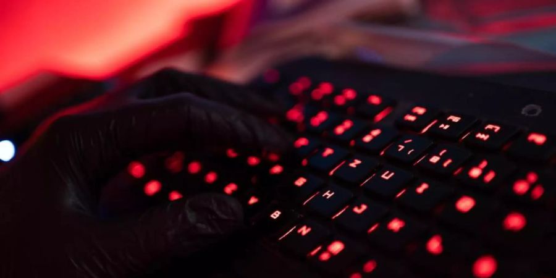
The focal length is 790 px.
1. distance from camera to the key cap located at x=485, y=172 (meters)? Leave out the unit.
0.219
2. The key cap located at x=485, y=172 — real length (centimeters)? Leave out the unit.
1.6
